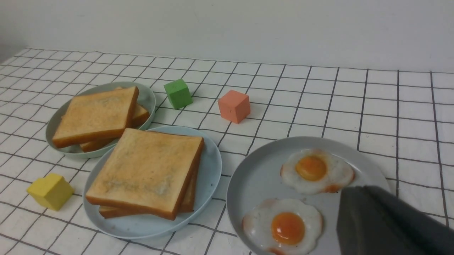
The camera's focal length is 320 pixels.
**I'd like to know the distance between the yellow block at x=51, y=190 and the pink cube at x=234, y=103.**
279mm

**the yellow block at x=51, y=190 or the pink cube at x=234, y=103 nearer to camera**
the yellow block

**Is the yellow block at x=51, y=190 more than 30mm in width? (Y/N)**
Y

**Would you mind estimating how wide the pink cube at x=234, y=103 is?**
54mm

